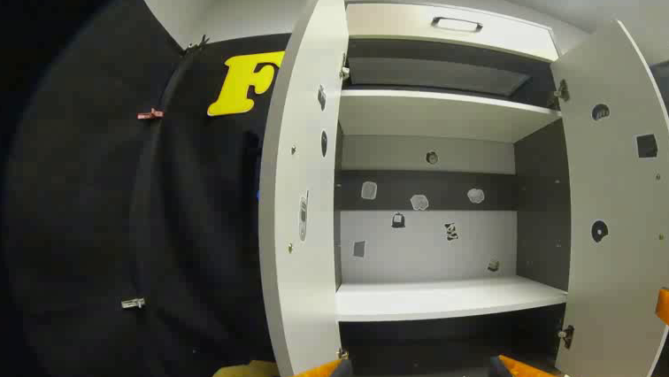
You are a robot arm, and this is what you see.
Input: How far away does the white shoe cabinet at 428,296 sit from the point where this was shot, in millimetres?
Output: ~495 millimeters
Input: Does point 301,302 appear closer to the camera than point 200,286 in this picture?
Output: Yes
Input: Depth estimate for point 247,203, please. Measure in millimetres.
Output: ~859 millimeters
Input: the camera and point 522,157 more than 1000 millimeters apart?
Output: No
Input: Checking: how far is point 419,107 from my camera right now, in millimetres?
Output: ~570 millimeters
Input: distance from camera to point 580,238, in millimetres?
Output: ~357 millimeters
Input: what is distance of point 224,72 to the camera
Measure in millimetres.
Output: ~965 millimeters
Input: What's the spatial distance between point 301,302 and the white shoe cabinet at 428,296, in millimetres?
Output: ~343 millimeters
